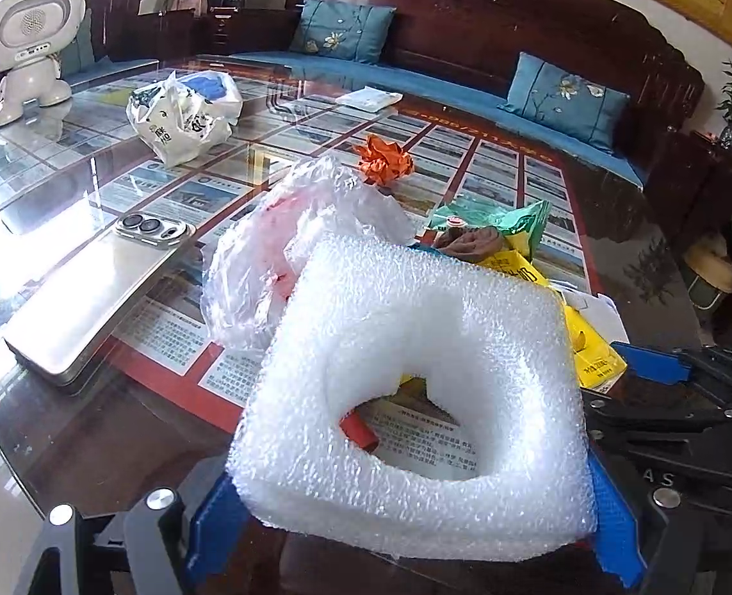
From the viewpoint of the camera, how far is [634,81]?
1222 millimetres

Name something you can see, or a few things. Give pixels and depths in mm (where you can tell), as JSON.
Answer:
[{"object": "white foam block", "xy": [412, 392], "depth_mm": 211}, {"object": "filled white bag", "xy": [181, 117], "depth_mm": 378}, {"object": "white robot toy", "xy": [31, 47]}, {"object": "phone", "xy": [104, 284], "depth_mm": 215}, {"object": "glass table", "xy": [27, 175]}]

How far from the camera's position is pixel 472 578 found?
0.444 feet

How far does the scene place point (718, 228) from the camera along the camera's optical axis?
1.134 metres

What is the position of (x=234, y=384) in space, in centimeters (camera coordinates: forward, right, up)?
(19.6, -7.0, -4.5)

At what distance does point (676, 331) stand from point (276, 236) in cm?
37.8

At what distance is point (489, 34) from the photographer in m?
1.427

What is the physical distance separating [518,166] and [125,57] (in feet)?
6.276

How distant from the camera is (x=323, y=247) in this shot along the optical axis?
4.84 inches

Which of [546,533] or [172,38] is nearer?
[546,533]

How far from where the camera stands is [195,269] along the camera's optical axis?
0.258m

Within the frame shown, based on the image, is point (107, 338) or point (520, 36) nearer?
point (107, 338)

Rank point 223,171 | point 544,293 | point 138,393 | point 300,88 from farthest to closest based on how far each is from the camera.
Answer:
point 300,88, point 223,171, point 138,393, point 544,293

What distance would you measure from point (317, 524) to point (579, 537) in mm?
61

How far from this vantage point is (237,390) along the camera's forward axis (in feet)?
0.637

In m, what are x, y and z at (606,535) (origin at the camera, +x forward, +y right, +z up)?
(0.065, 0.054, -0.055)

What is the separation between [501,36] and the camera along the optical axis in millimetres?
1406

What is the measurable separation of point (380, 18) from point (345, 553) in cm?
198.0
